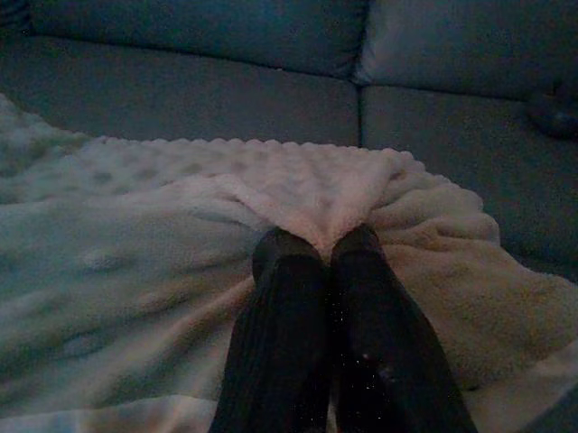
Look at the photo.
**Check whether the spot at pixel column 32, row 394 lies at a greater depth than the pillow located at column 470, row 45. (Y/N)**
N

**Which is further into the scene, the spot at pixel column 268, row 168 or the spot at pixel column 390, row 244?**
the spot at pixel column 268, row 168

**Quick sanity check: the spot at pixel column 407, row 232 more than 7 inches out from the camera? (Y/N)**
N

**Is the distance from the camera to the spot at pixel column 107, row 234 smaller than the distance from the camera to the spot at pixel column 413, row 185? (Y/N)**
Y

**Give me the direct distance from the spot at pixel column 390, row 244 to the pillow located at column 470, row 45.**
20 inches

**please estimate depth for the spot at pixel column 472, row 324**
3 inches

